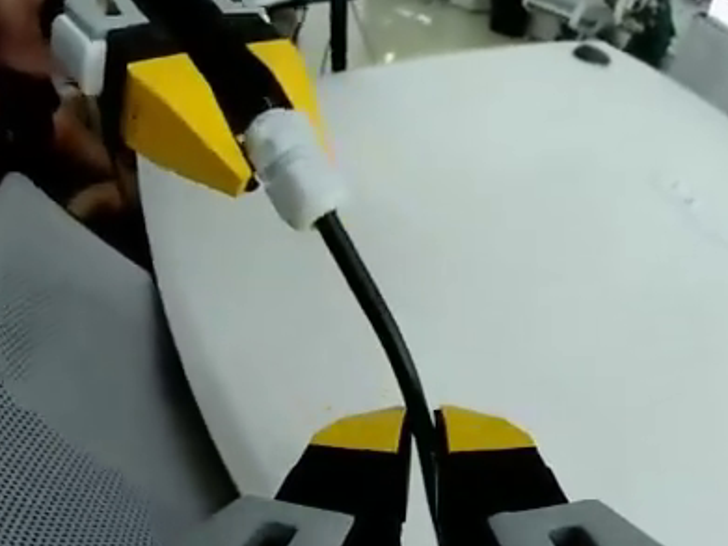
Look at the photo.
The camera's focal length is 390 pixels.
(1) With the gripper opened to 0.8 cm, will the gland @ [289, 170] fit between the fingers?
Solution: nope
